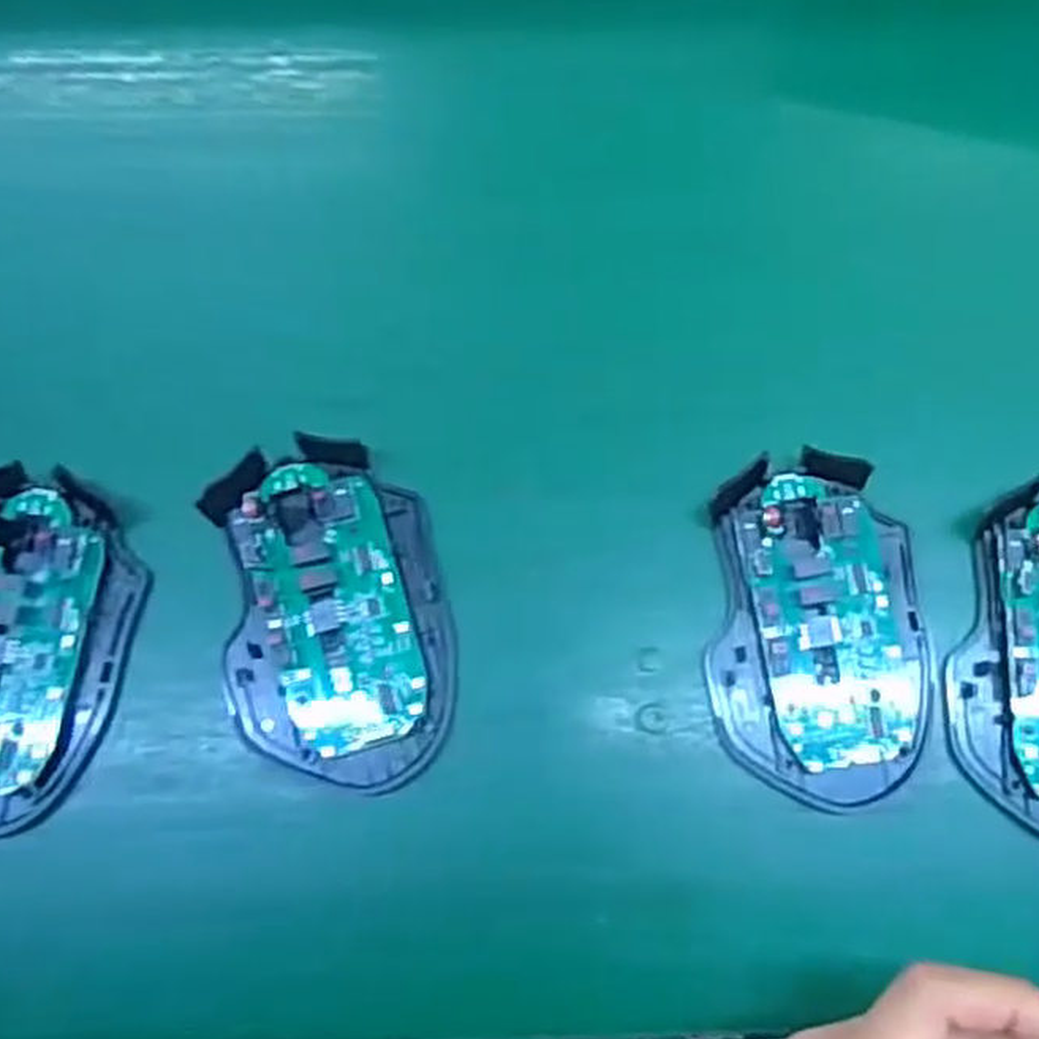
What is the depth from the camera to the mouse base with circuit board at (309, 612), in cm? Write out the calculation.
Edges: (304, 434), (359, 791)
Physical span across the line of sight ≈ 11.9 cm
Span in the image = √((359 − 304)² + (791 − 434)²) = 361 px
Focal length ≈ 1010 px
Depth = focal length × physical span ÷ span in the image = 1010 × 11.9 ÷ 361 = 33.3 cm
